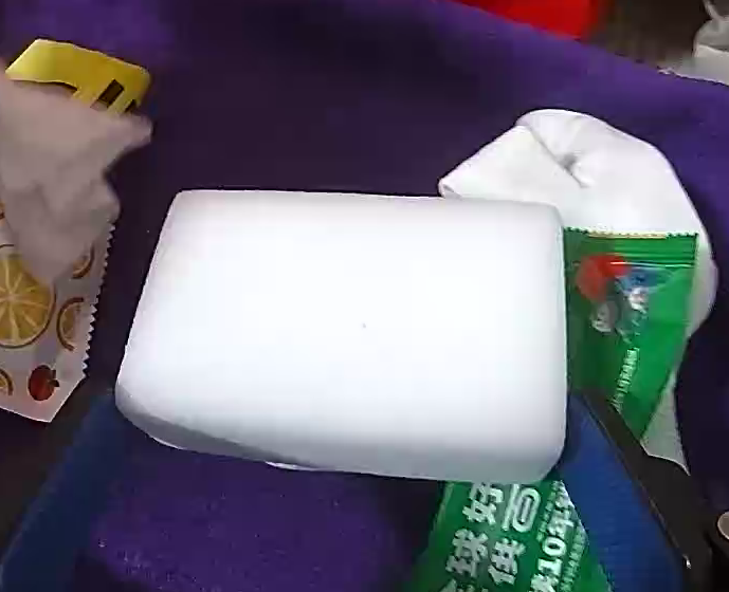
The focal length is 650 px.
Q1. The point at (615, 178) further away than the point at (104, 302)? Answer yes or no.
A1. no

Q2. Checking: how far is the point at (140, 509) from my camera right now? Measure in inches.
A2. 6.2 inches

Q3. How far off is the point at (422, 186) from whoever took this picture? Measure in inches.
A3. 7.7 inches

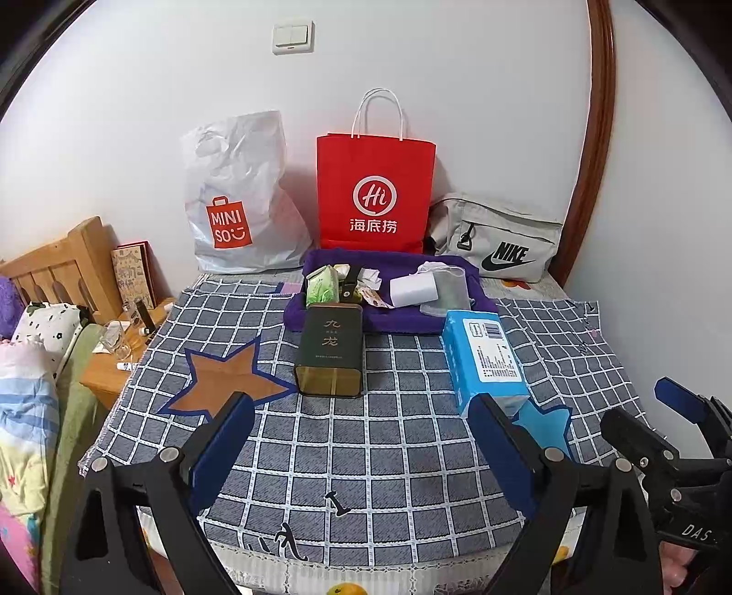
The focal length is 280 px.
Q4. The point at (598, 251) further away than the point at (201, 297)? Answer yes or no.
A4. yes

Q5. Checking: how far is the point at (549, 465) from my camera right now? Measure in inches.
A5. 2.4 inches

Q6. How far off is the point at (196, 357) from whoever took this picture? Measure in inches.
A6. 14.8 inches

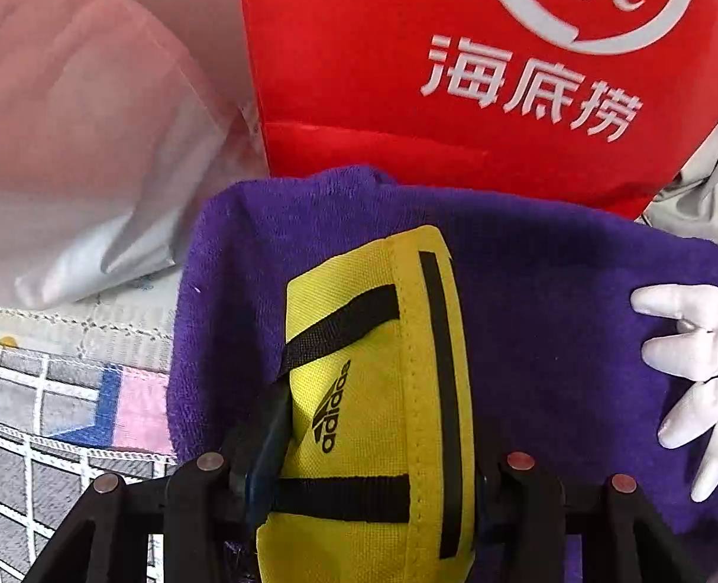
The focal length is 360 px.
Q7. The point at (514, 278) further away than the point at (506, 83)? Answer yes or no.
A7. yes

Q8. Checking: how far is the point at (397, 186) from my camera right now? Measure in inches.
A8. 5.8 inches

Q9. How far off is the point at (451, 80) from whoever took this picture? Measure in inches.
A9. 4.5 inches

